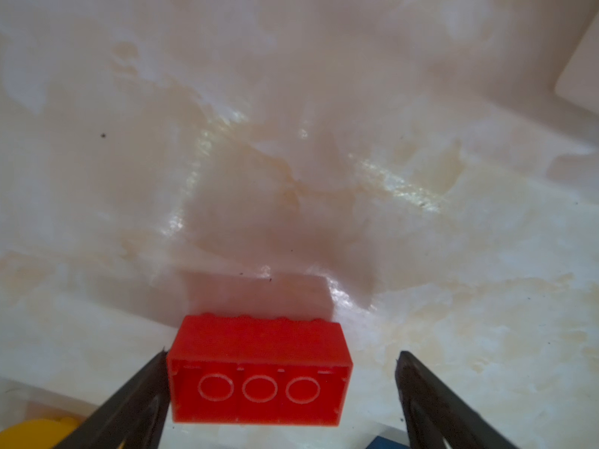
fingertips—the red rectangular brick distance? I'd put it at 0.4 inches.
